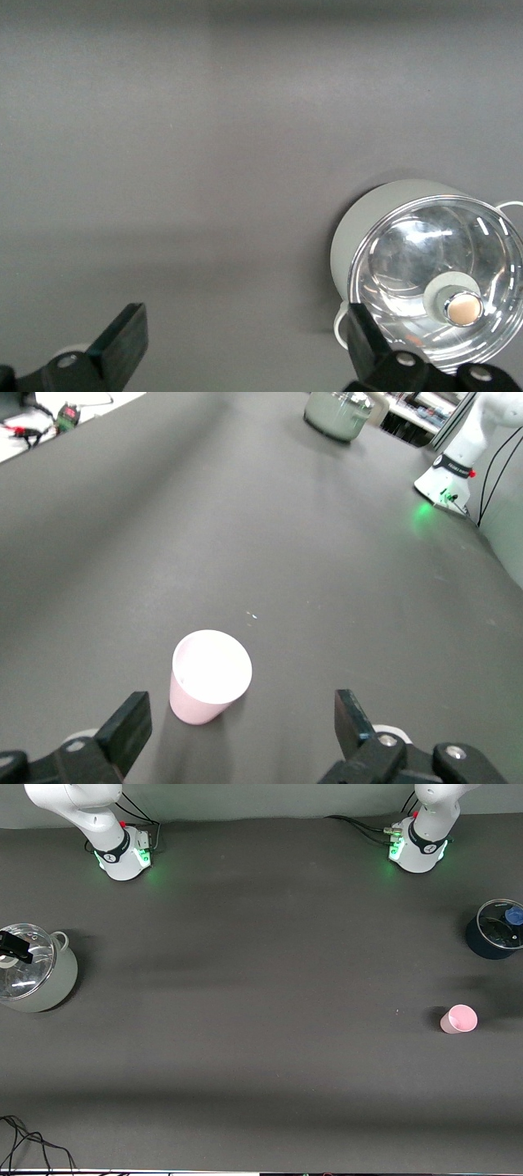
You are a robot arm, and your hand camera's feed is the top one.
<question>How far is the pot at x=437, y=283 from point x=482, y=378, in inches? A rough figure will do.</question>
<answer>Close to 14 inches.</answer>
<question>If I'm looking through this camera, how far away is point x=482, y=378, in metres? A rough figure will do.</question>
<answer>0.09 metres, roughly.</answer>
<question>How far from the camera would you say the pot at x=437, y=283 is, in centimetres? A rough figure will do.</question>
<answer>42 centimetres or so.</answer>
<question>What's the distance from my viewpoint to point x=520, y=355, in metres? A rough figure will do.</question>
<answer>Looks like 0.61 metres.</answer>
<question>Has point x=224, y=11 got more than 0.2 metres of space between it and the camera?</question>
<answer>Yes.</answer>
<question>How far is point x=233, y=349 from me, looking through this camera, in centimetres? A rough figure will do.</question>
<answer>I'd say 61 centimetres.</answer>
